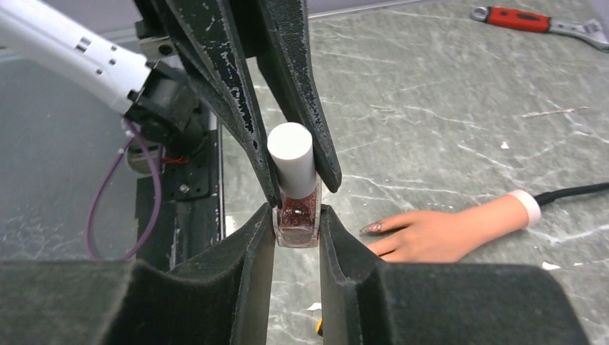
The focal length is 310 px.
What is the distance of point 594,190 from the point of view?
415 millimetres

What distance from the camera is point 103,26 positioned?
0.631 m

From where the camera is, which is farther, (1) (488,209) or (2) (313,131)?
(1) (488,209)

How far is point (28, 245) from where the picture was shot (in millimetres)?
454

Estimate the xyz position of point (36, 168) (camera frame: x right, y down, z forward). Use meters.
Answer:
(-0.450, -0.004, 0.508)

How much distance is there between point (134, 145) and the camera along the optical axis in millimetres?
501

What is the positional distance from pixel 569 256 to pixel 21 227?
778 mm

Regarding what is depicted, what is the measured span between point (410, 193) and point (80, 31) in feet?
1.475

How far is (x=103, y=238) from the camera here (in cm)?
44.9

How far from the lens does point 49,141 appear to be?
528 millimetres

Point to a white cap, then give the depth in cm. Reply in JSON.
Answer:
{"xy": [291, 154], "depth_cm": 10.4}

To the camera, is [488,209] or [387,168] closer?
[488,209]

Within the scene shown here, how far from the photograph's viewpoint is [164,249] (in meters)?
0.436

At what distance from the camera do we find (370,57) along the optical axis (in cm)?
56.1

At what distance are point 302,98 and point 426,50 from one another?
20.99 inches

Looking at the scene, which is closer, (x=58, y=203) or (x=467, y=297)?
(x=467, y=297)

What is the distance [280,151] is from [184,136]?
38.2cm

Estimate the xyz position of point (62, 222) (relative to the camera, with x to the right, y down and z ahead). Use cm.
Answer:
(-37.4, 7.7, 46.5)
